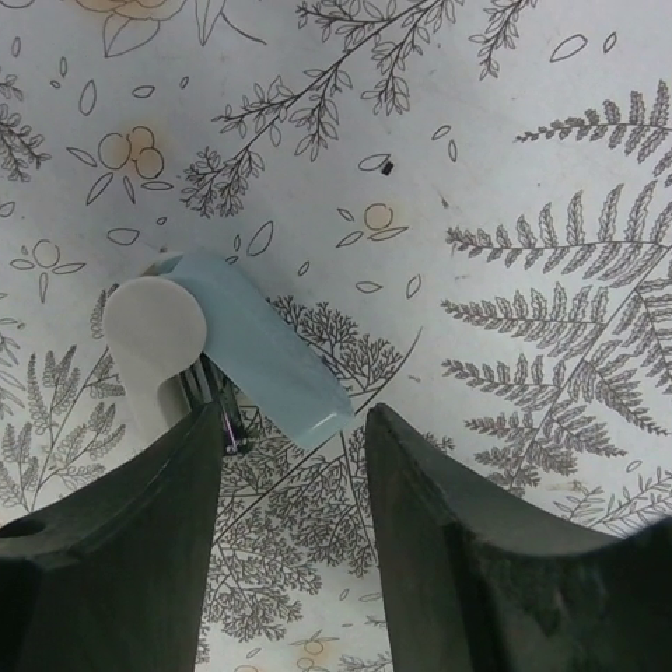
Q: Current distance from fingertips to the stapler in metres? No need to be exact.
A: approx. 0.03 m
